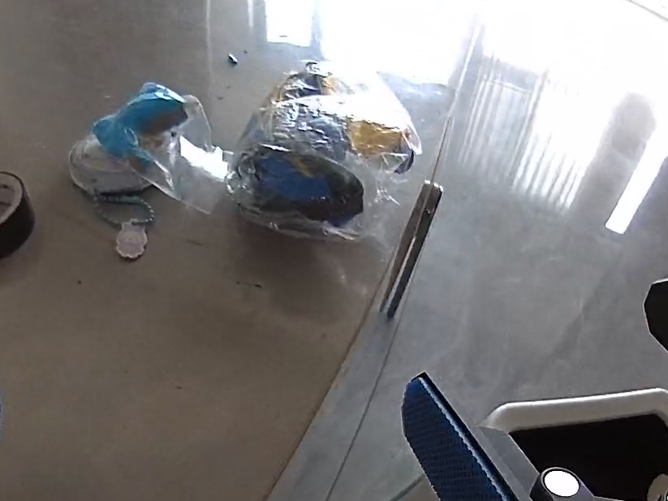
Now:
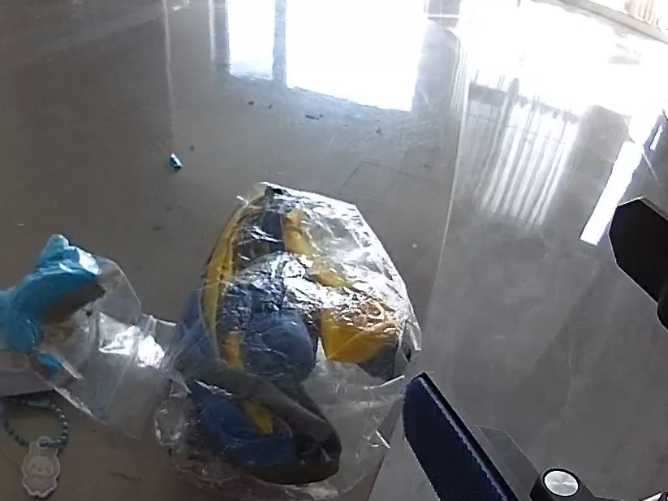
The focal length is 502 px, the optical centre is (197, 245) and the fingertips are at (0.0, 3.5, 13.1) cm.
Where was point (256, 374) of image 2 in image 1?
[301, 144]
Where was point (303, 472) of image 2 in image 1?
[337, 208]
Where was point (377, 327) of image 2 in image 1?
[391, 131]
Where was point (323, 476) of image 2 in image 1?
[352, 212]
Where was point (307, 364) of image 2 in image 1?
[339, 144]
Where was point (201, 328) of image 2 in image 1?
[260, 130]
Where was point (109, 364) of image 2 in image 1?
[188, 169]
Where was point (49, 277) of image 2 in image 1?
[147, 99]
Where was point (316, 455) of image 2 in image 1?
[344, 194]
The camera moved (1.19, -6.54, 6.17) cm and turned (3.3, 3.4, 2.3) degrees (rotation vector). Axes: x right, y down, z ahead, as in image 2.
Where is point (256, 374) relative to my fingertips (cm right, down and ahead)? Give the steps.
In image 1: (301, 144)
Lens distortion: small
Without the rotation = (301, 144) rotated by (-3.3, -3.4, -2.3) degrees = (266, 171)
Disparity in y = 171 − 374 = -203 px
Pixels from centre = 171 − 245 = -74 px
Depth = (focal length × move down − pixels from centre × move ahead) ÷ disparity = (502 × (-6.54) − (-74) × 6.17) ÷ (-203) = (-3283.08 − (-456.58)) ÷ (-203) = -2826.5 ÷ (-203) = 13.9 cm
Right of the camera = (x − centre x) × depth ÷ focal length = (256 − 197) × 13.9 ÷ 502 = 1.6 cm
Down from the camera = (y − centre y) × depth ÷ focal length = (374 − 245) × 13.9 ÷ 502 = 3.6 cm
Offset = (right, down, depth) − fingertips = (1.6, 3.6, 13.9) − (0.0, 3.5, 13.1) = (1.6, 0.1, 0.8) cm
Is that point where the fingertips would close? maybe
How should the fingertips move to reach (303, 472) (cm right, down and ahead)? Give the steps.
In image 1: (337, 208)
Lens distortion: too large to triangulate
Depth ≈ 12.2 cm
Right of the camera ≈ 2.8 cm
Down from the camera ≈ 6.1 cm
Offset = (right, down, depth) − fingertips = (2.8, 6.1, 12.2) − (0.0, 3.5, 13.1) = (2.8, 2.6, -0.9) cm
Is that point where the fingertips would close? no
